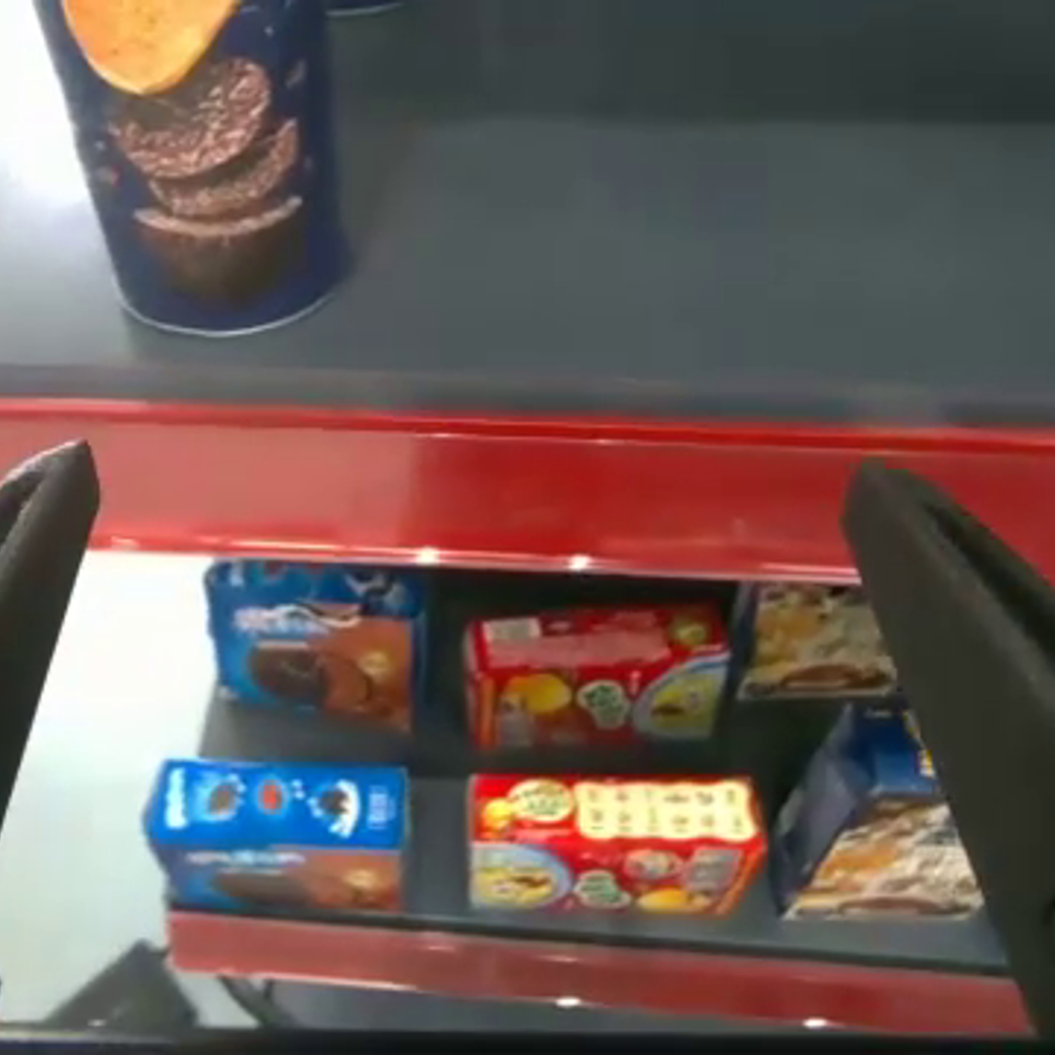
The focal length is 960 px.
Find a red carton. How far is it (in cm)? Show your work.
Location: (611, 845)
Edge pixels: (472, 842), (762, 846)
Apparent size = √((762 − 472)² + (846 − 842)²) = 290 px
True size ≈ 14.6 cm
Distance from the camera = focal length × true size ÷ apparent size = 960 × 14.6 ÷ 290 = 48.3 cm
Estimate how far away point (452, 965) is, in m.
0.540
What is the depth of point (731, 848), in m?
0.482
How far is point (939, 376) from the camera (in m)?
0.229
